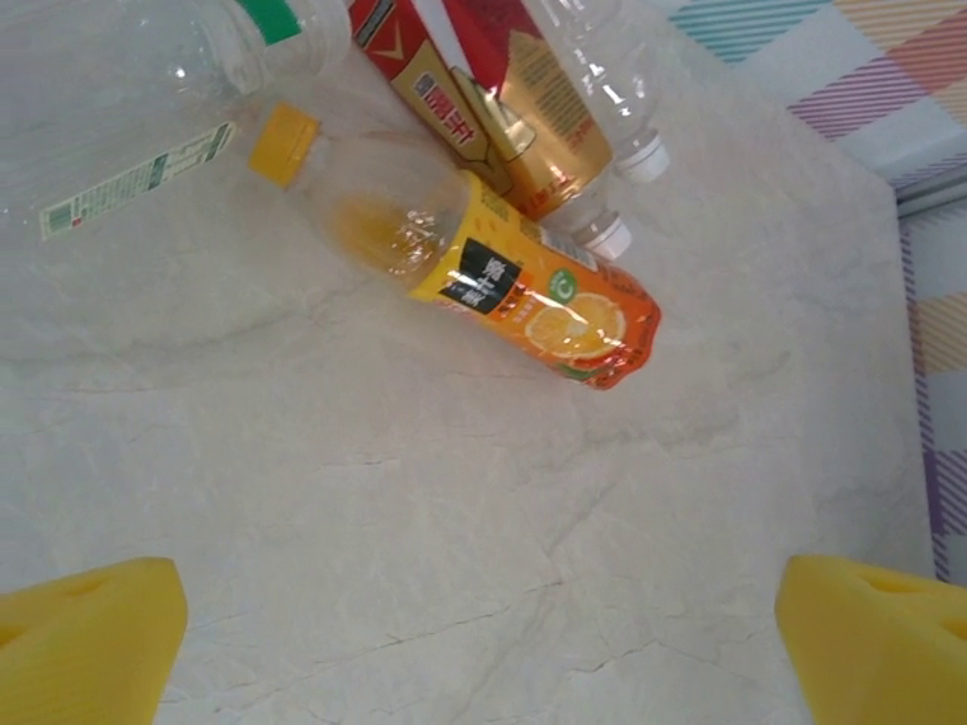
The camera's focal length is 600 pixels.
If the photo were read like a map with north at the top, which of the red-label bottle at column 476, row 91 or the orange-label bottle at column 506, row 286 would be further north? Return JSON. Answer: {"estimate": "the red-label bottle"}
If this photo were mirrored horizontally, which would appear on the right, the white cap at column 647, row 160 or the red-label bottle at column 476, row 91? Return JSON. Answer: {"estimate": "the red-label bottle"}
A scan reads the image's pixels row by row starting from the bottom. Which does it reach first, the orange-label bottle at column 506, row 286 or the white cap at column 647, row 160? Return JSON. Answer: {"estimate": "the orange-label bottle"}
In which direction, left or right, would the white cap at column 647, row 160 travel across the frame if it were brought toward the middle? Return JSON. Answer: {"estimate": "left"}
